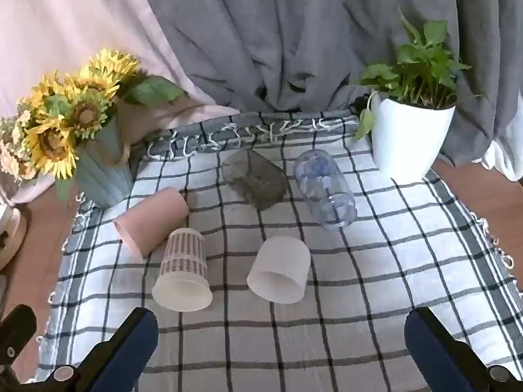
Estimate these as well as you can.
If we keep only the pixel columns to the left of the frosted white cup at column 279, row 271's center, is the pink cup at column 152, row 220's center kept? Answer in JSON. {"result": "yes"}
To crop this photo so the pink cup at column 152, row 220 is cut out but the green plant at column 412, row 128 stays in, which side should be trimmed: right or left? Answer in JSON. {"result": "left"}
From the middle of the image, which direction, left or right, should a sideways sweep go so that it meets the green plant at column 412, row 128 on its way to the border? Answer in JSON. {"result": "right"}
